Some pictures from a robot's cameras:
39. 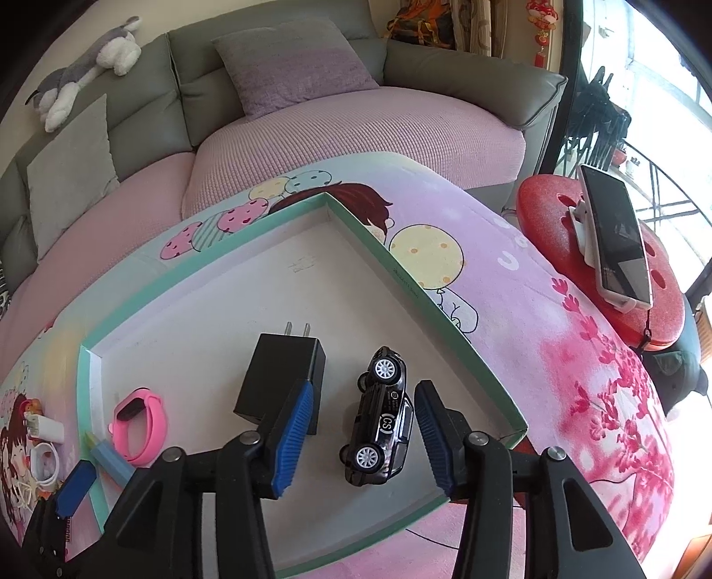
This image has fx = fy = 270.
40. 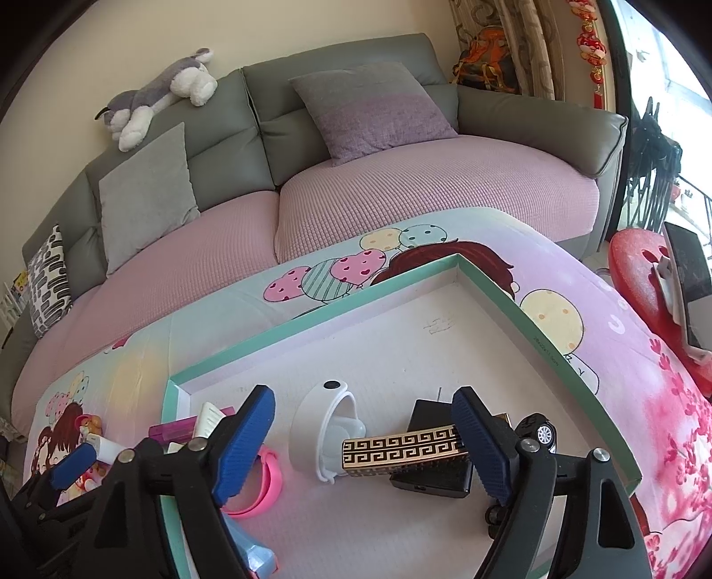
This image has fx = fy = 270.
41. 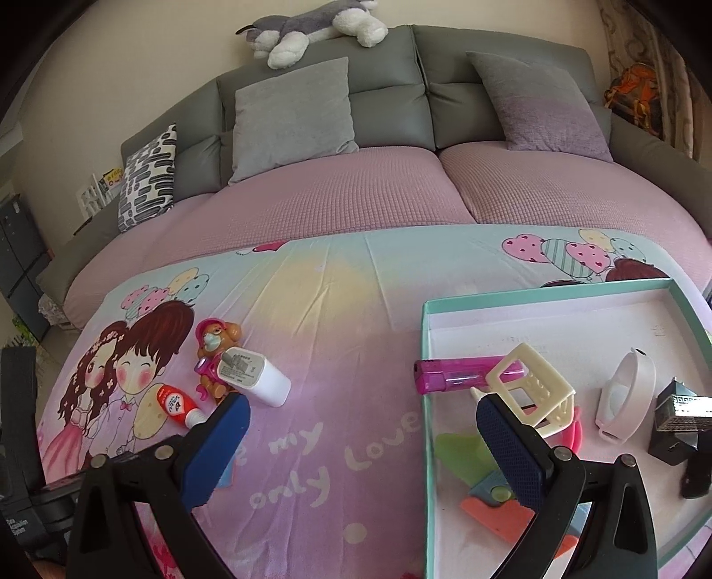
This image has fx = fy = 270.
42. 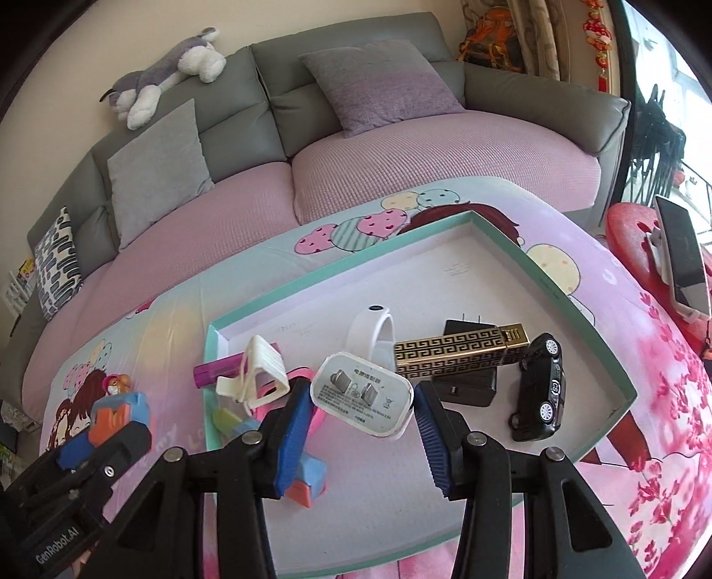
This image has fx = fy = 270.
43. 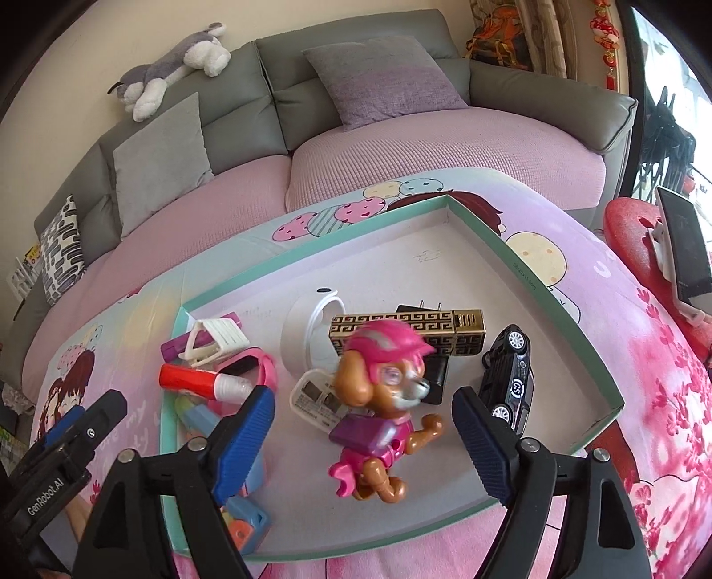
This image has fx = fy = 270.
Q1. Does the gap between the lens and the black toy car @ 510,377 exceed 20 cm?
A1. no

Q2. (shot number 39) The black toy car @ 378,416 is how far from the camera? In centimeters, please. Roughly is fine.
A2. Roughly 12 cm from the viewpoint.

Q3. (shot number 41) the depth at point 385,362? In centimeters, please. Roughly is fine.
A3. Around 20 cm.

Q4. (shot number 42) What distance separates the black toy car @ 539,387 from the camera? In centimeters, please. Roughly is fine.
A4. Approximately 14 cm.

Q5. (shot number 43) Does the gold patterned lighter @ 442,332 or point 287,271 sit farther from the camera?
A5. Point 287,271 is farther.

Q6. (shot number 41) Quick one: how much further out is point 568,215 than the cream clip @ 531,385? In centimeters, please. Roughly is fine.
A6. by 21 cm

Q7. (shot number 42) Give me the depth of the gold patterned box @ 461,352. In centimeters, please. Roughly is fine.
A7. Roughly 14 cm.

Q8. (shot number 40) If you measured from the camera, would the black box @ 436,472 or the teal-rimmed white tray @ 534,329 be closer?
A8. Pretty sure it's the black box.

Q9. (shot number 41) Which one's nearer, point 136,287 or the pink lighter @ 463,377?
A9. Should be the pink lighter @ 463,377.

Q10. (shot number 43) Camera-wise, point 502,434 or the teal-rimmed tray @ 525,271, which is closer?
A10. Point 502,434 is closer to the camera.

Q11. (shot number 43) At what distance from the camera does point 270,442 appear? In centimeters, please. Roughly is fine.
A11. It's 16 cm away.

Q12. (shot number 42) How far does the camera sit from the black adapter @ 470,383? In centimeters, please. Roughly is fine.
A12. Somewhere near 15 cm.

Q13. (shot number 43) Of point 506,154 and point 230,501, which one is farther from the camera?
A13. The farther one is point 506,154.

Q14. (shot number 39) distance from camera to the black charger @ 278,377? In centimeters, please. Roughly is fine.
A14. I'd estimate 14 cm.

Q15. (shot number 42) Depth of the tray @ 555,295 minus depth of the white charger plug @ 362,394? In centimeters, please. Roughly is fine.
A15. by 7 cm

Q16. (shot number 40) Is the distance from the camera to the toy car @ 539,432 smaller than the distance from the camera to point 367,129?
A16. yes

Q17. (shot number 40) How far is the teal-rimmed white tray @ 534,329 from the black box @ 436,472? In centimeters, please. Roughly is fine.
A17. Roughly 12 cm in a straight line.

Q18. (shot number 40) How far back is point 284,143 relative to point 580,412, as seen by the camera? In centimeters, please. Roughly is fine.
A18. Point 284,143 sits 61 cm further back.

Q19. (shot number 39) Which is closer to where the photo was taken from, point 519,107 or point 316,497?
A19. point 316,497

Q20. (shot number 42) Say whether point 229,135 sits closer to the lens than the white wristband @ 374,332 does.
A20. no

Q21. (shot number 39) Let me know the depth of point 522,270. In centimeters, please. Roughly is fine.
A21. It's roughly 20 cm from the lens.

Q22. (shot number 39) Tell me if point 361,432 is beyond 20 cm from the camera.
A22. no

